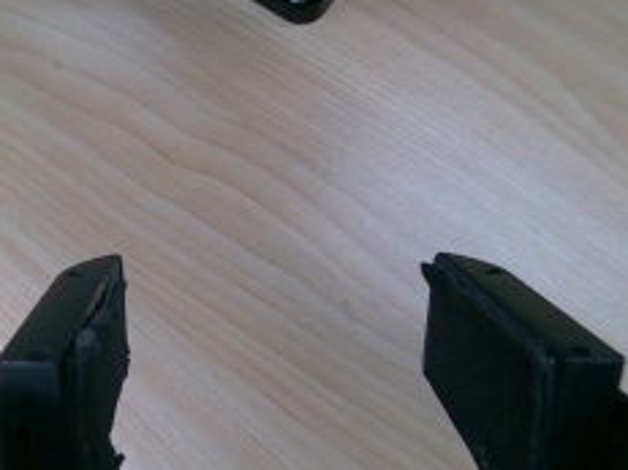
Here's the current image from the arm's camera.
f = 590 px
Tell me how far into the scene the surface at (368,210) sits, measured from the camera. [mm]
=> About 247mm.
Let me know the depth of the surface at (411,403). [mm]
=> Depth: 230mm.
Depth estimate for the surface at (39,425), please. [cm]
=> About 6.5cm from the camera.
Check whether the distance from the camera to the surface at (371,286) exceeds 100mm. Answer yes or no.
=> Yes
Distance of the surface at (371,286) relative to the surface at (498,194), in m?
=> They're about 0.064m apart.
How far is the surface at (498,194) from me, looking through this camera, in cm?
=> I'd estimate 25.1cm.
